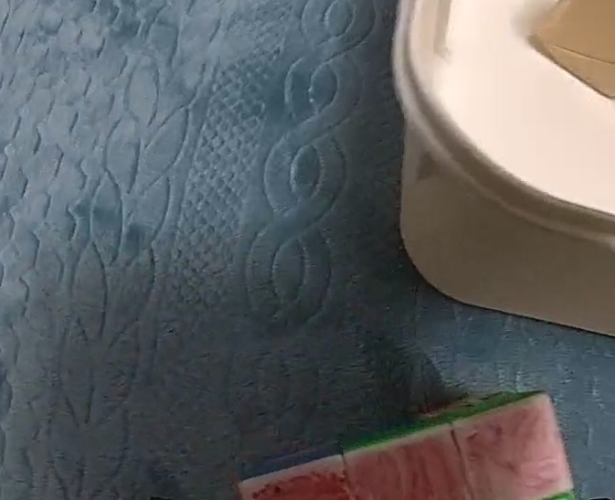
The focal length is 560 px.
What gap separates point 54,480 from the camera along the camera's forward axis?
0.439 ft

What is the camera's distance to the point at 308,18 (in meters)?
0.17

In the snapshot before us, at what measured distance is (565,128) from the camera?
15.4cm

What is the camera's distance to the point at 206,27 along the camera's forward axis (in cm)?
17.1

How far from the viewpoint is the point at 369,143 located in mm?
155

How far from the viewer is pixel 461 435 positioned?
0.269 feet

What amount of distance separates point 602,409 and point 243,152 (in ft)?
0.40

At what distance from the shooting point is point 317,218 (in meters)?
0.15

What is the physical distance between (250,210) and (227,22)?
0.222ft

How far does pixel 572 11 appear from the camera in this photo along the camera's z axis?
140 millimetres

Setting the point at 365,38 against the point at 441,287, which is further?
the point at 365,38

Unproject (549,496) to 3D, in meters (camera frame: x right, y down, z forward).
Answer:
(0.039, 0.039, 0.078)

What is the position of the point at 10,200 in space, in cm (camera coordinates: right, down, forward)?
(-9.3, -1.9, 15.9)

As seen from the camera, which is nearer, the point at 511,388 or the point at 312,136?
the point at 511,388

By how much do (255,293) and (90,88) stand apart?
0.294 ft

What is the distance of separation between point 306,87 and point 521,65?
2.60 inches

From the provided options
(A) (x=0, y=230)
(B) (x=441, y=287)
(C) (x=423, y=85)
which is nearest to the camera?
(C) (x=423, y=85)

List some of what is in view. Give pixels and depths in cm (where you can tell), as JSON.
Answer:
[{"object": "blue quilted counter", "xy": [56, 157], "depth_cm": 16.1}, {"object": "white bin", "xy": [558, 258]}]
